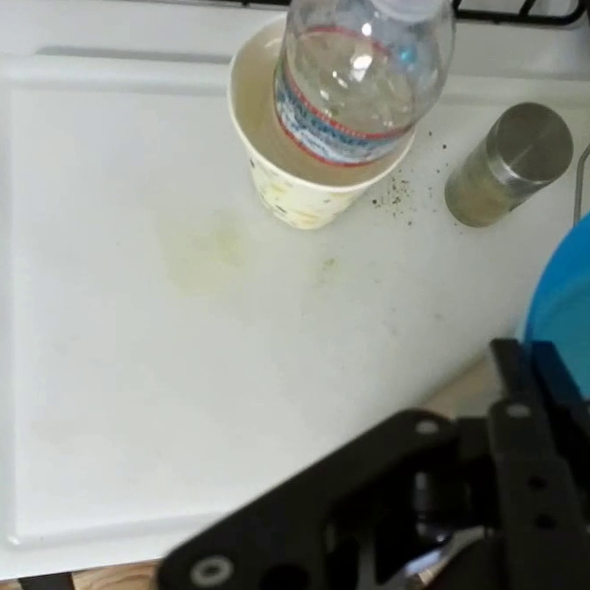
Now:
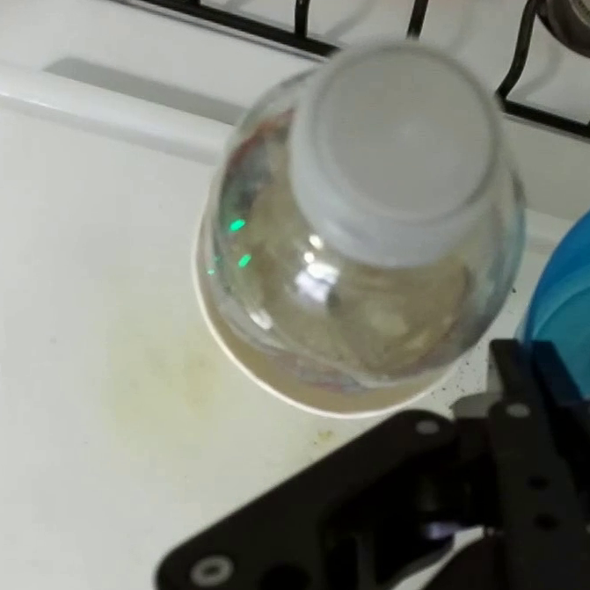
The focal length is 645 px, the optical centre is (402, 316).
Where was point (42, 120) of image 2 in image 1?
[54, 89]
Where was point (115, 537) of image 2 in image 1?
[206, 364]
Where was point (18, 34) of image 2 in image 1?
out of view
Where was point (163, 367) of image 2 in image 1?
[201, 244]
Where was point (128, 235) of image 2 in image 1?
[145, 157]
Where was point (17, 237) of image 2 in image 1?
[66, 178]
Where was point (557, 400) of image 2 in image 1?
on the gripper
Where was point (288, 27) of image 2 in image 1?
out of view
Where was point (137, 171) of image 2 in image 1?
[136, 110]
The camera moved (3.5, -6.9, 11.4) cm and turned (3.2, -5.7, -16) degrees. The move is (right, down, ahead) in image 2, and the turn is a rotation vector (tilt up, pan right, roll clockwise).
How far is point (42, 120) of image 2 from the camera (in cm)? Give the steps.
In image 1: (54, 89)
Lens distortion: small
Corrected for the turn = (54, 89) rotated by (-3.2, 5.7, 16) degrees = (203, 64)
Disparity in x = 203 - 42 = 161 px
Pixels from centre = 203 - 402 = -199 px
Depth = (focal length * move right - pixels from centre * move ahead) / disparity = (645 * 3.5 - (-199) * 11.4) / 161 = (2257.5 - (-2268.6)) / 161 = 4526.1 / 161 = 28.1 cm
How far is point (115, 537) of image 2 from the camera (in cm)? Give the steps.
In image 1: (206, 364)
Lens distortion: small
Corrected for the turn = (206, 364) rotated by (-3.2, 5.7, 16) degrees = (263, 352)
Disparity in y = 352 - 537 = -185 px
Pixels from centre = 352 - 316 = 36 px
Depth = (focal length * move down - pixels from centre * move ahead) / disparity = (645 * (-6.9) - 36 * 11.4) / (-185) = (-4450.5 - 410.4) / (-185) = -4860.9 / (-185) = 26.3 cm
